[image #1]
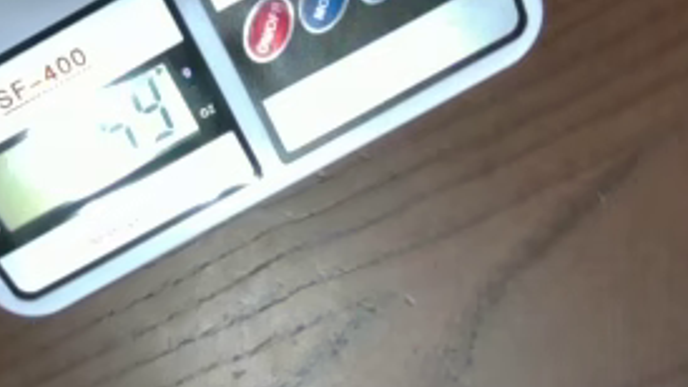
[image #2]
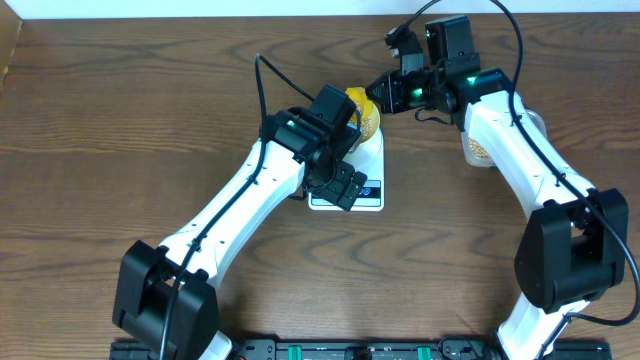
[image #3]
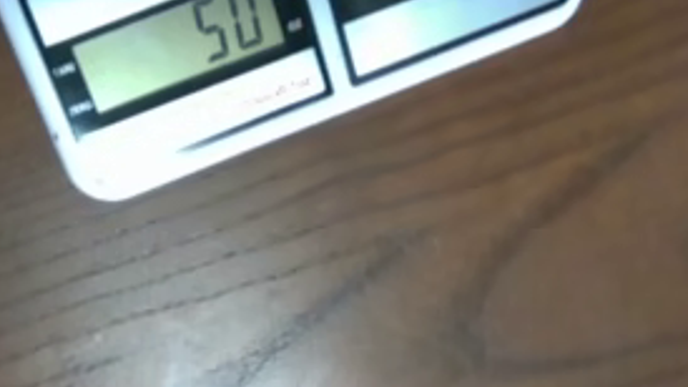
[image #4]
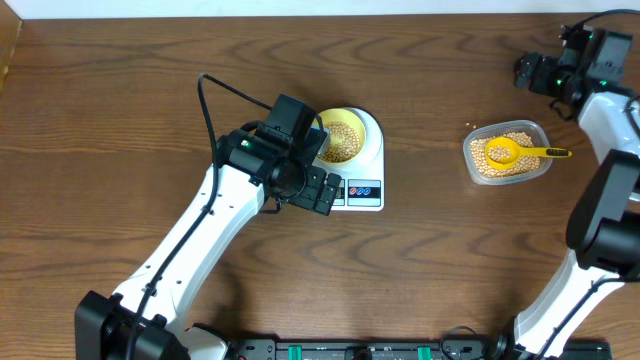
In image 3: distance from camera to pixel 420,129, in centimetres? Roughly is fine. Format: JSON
{"answer_cm": 25}
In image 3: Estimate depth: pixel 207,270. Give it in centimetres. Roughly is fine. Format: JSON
{"answer_cm": 24}
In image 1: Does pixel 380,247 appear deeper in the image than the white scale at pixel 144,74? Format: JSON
{"answer": true}
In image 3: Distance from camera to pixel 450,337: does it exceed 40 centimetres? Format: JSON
{"answer": false}
